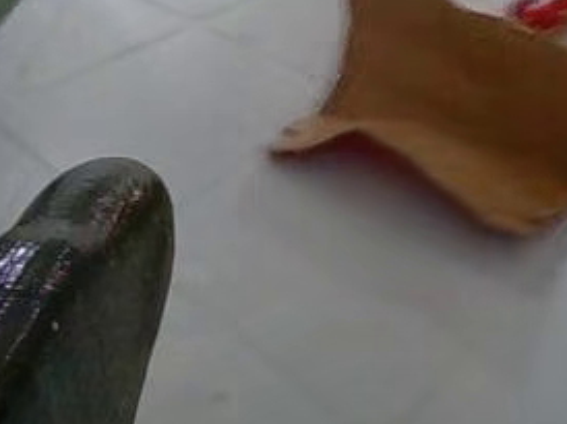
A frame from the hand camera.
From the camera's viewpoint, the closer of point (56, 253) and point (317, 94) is point (56, 253).
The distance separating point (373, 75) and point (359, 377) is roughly 13.0 cm.
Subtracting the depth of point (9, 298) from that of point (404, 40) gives 21.5 cm.
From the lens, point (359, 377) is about 20.5 cm away.
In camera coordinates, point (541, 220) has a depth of 23.4 cm.
